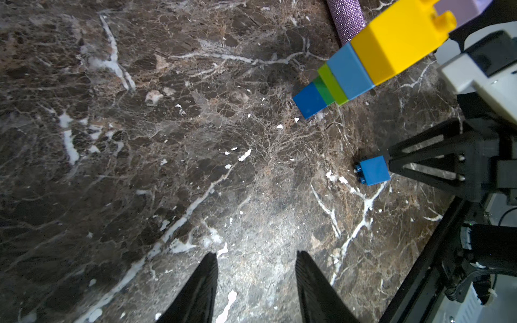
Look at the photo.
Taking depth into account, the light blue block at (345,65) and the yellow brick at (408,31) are 33 millimetres apart.
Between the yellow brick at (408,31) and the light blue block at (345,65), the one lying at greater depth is the light blue block.
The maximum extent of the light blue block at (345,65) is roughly 31 millimetres.
